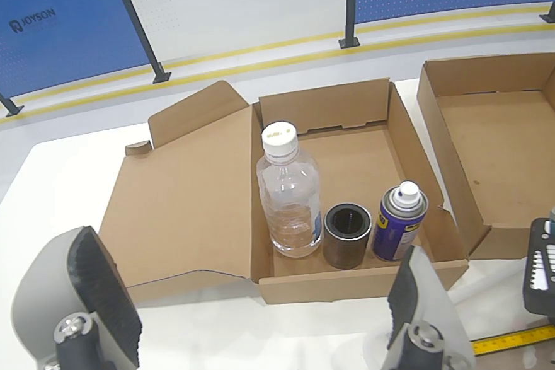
1. Give me the width of the spray can, please.
Just about 4.2 centimetres.
2. What distance separates the spray can from the camera?
The spray can sits about 29.5 centimetres away.
3. I'd like to know the distance between the spray can @ (398, 221) and the black sleeve @ (348, 225).
About 5.8 centimetres apart.
